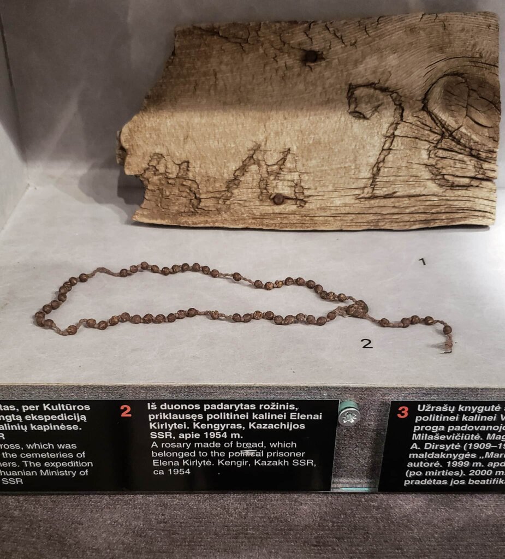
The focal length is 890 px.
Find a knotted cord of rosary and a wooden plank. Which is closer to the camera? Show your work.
Knotted cord of rosary: pixel (216, 315), depth ≈ 74.6 cm
Wooden plank: pixel (322, 124), depth ≈ 84.0 cm
Depths: 74.6 < 84.0
Answer: knotted cord of rosary
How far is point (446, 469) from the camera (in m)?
0.708
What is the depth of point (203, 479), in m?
0.712
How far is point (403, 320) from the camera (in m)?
0.737
